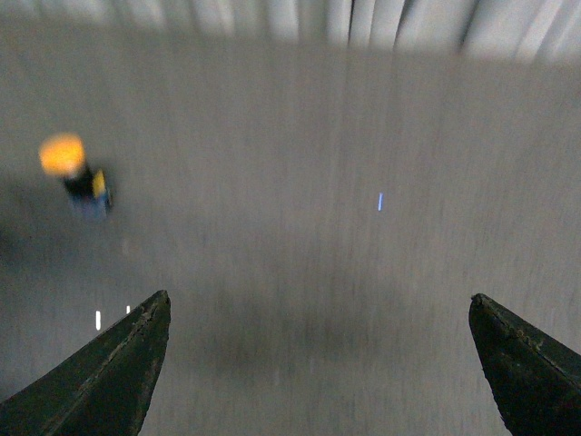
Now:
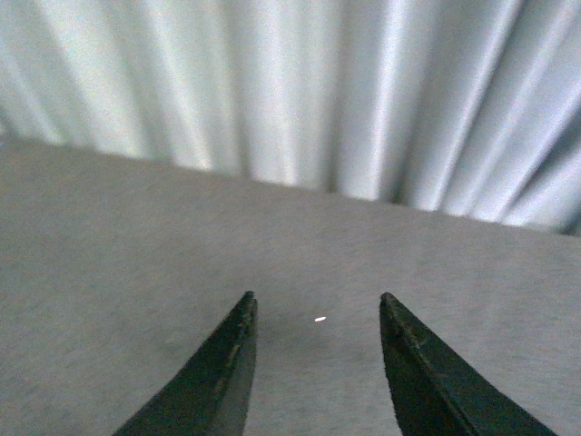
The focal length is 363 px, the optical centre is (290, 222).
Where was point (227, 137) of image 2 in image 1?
out of view
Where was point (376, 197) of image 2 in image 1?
out of view
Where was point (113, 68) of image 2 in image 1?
out of view
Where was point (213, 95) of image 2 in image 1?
out of view
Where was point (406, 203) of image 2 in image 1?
out of view
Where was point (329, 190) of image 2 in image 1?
out of view
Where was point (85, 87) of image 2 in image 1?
out of view
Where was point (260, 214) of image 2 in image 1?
out of view
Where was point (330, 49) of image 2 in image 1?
out of view
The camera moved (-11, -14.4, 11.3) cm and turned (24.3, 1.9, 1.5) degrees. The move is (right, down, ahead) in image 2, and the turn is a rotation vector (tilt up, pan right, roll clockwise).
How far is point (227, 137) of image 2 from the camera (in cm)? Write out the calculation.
Same point in image 1: out of view, so can't triangulate
Depth ~ 51.1 cm
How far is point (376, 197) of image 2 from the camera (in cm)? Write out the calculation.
Same point in image 1: out of view, so can't triangulate
Depth ~ 51.6 cm
